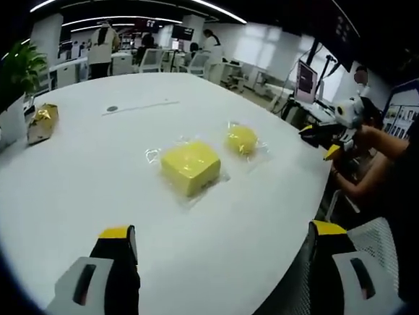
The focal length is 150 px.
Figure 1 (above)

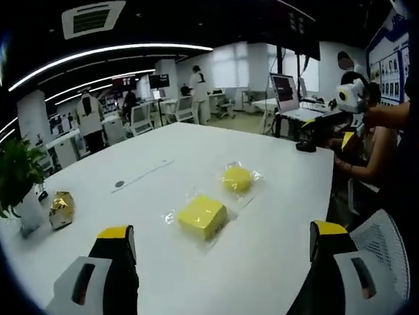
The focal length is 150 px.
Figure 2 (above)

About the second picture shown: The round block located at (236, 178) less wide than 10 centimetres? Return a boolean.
True

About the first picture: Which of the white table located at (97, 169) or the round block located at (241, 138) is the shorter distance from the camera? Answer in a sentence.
Between the white table located at (97, 169) and the round block located at (241, 138), the one that comes first in depth is the white table.

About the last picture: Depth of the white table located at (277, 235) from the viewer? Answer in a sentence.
The white table located at (277, 235) has a depth from the camera of 27.2 centimetres.

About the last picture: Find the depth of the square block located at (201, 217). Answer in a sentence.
The square block located at (201, 217) is at a depth of 28.4 centimetres.

